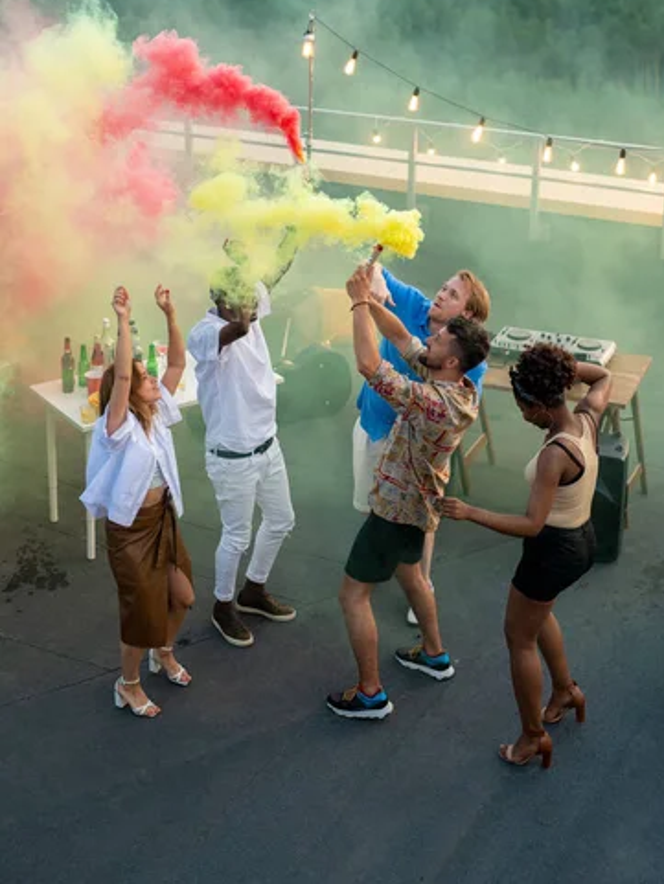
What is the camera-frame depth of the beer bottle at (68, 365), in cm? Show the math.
Opposite edges: (67, 336), (67, 393)
Actual size across the line of sight ≈ 26.3 cm
Size in the image = 393 − 336 = 57 px
Focal length ≈ 1220 px
Depth = focal length × actual size / size in the image = 1220 × 26.3 / 57 = 562.9 cm
